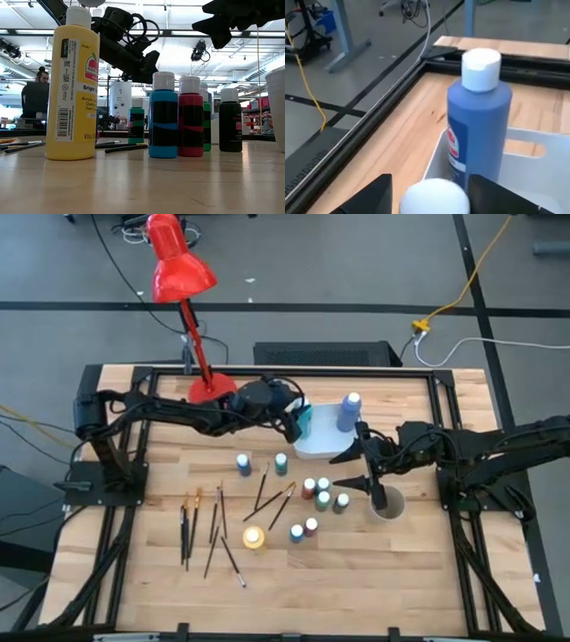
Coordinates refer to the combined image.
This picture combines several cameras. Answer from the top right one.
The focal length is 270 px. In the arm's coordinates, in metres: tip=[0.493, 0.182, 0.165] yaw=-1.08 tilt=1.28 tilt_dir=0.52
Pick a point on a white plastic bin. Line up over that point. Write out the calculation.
White plastic bin: at (554, 169)
Where the gripper would land: (432, 188)
Offset right in the image: about 0.123 m
Offset up in the image: about 0.116 m
Image right, in the arm's axes = (cos(yaw), sin(yaw)) = (cos(-1.08), sin(-1.08)) = (0.471, -0.882)
Image up, in the arm's axes = (-sin(yaw), cos(yaw)) = (0.882, 0.471)
Move = offset right * image right + offset up * image up = 0.123 * (0.471, -0.882) + 0.116 * (0.882, 0.471) = (0.160, -0.054) m
Target = tip + move = (0.493, 0.182) + (0.160, -0.054) = (0.653, 0.128) m
Distance to move = sqrt(0.160^2 + (-0.054)^2) = 0.169 m
Lined up already (within 0.02 m)? 0.169 >= 0.02, so no
